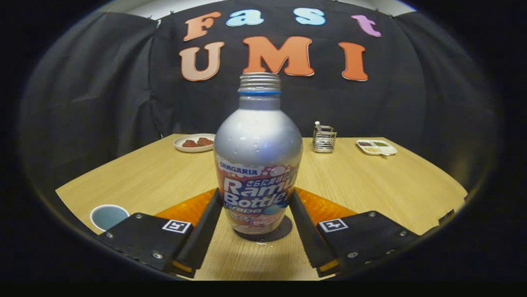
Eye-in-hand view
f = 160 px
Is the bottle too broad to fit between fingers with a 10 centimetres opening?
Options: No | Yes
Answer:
No
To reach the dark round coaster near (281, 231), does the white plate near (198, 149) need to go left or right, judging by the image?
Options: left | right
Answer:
right
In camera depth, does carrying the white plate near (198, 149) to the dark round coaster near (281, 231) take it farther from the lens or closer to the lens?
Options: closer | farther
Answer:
closer
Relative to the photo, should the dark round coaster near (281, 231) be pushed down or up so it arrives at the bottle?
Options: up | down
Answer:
up
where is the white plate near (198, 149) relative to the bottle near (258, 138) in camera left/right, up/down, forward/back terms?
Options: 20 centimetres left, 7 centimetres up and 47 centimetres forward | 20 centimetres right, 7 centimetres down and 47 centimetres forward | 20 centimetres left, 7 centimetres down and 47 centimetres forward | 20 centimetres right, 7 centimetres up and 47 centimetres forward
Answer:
20 centimetres left, 7 centimetres down and 47 centimetres forward
